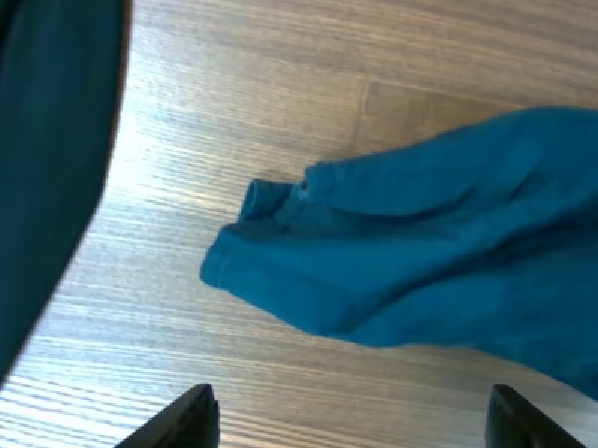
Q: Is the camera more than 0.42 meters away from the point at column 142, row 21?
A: nope
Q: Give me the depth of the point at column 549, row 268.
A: 0.279 meters
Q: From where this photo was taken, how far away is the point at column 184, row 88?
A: 0.296 meters
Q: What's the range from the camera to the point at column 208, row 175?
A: 0.299 meters
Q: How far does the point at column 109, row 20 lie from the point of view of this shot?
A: 0.287 meters
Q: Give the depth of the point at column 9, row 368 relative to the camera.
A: 0.308 meters
